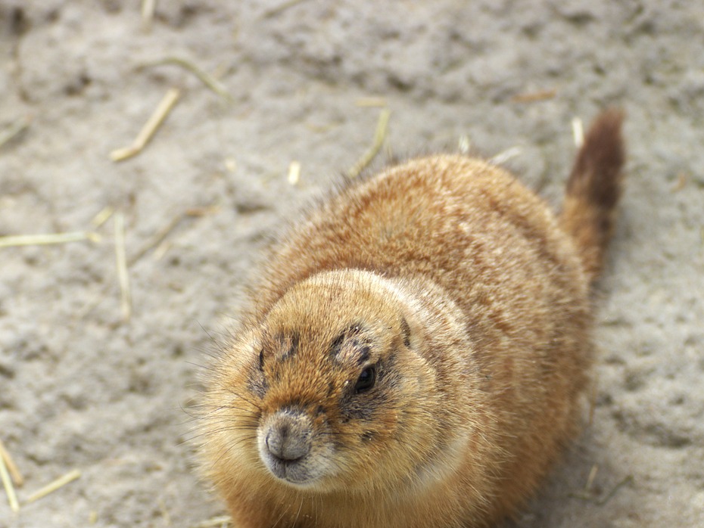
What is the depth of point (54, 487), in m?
5.004
